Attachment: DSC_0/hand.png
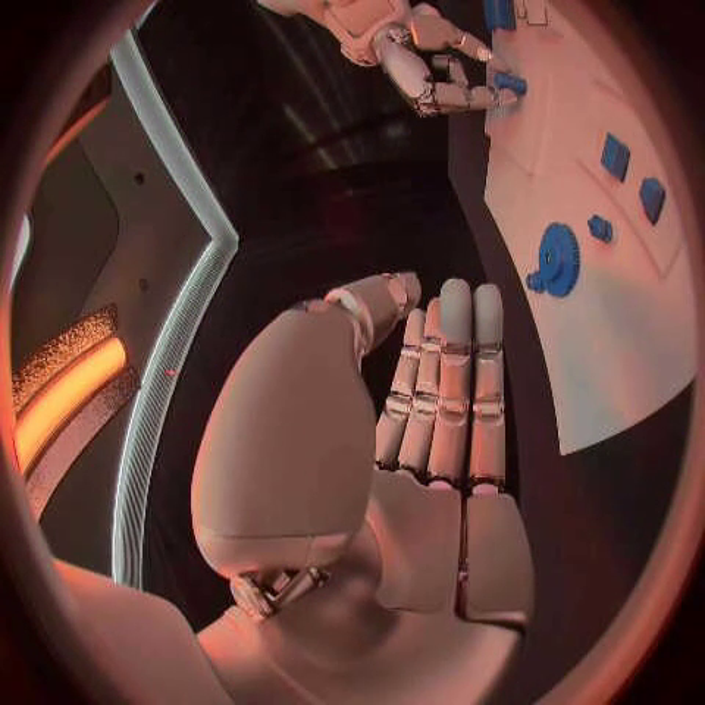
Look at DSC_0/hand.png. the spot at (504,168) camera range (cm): 20.6
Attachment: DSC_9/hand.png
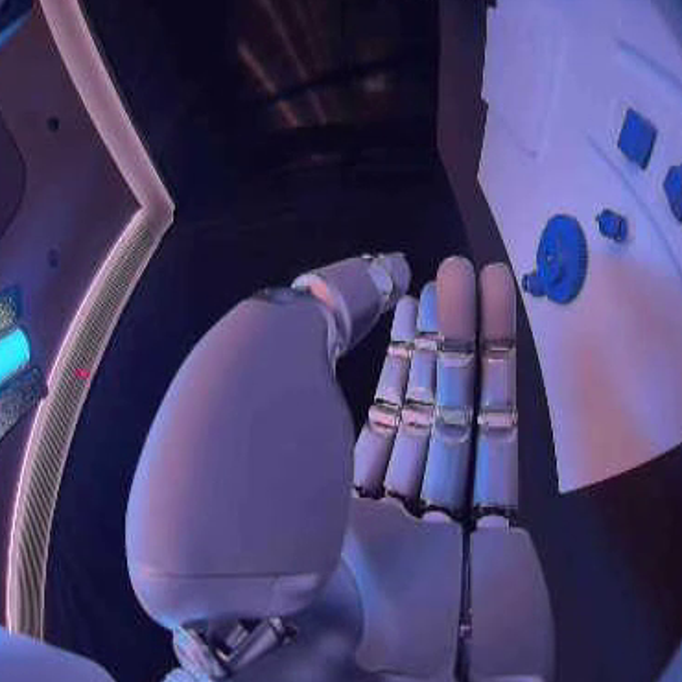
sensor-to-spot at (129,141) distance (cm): 122.9
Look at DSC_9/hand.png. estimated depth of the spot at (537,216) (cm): 20.5
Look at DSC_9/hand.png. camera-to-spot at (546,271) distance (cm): 17.5
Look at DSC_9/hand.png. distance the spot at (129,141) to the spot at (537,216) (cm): 231.8
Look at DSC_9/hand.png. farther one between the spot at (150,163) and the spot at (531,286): spot at (150,163)
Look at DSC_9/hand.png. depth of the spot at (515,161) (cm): 22.8
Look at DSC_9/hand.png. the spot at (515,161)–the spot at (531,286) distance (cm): 13.2
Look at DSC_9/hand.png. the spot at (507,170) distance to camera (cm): 25.3
